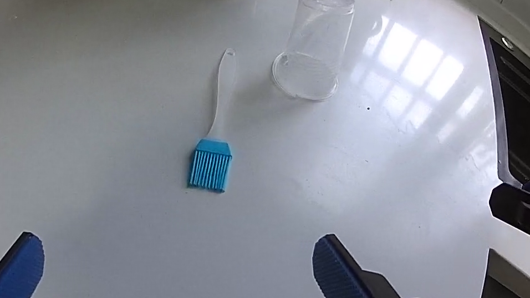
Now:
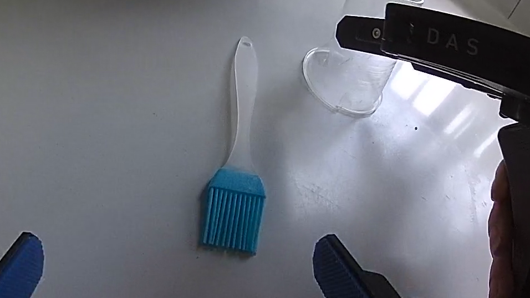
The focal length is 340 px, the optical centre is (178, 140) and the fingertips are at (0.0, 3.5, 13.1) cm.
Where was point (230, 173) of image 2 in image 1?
[209, 141]
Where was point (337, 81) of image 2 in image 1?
[298, 76]
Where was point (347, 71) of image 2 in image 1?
[306, 67]
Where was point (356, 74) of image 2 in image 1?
[314, 68]
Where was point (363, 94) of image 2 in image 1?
[320, 83]
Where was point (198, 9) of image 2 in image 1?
[196, 28]
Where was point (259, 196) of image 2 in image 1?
[227, 155]
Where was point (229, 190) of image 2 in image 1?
[207, 151]
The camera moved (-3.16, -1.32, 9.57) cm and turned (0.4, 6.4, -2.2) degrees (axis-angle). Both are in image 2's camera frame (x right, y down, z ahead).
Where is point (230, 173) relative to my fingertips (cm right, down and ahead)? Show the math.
Match in image 1: (209, 141)
Lens distortion: small
Without the rotation = (209, 141) rotated by (-0.4, -6.4, 2.2) degrees = (171, 144)
Parallax in x = 171 - 230 = -59 px
Pixels from centre = 171 - 178 = -7 px
Depth = (focal length · move right - pixels from centre · move ahead) / parallax = (340 · (-3.16) - (-7) · 9.57) / (-59) = (-1074.4 - (-66.99)) / (-59) = -1007.41 / (-59) = 17.1 cm
Right of the camera = (x - centre x) · depth / focal length = (230 - 178) · 17.1 / 340 = 2.6 cm
Down from the camera = (y - centre y) · depth / focal length = (173 - 140) · 17.1 / 340 = 1.7 cm
Offset = (right, down, depth) - fingertips = (2.6, 1.7, 17.1) - (0.0, 3.5, 13.1) = (2.6, -1.8, 4.0) cm
Would the fingertips close on that exact spot? no
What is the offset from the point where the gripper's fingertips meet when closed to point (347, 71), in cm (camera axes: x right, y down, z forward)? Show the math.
Match in image 1: (306, 67)
Lens distortion: too large to triangulate
Depth by eye ≈ 20.7 cm
Right of the camera ≈ 11.4 cm
Down from the camera ≈ -4.7 cm
Offset = (right, down, depth) - fingertips = (11.4, -4.7, 20.7) - (0.0, 3.5, 13.1) = (11.4, -8.2, 7.6) cm
Would the fingertips close on that exact spot? no
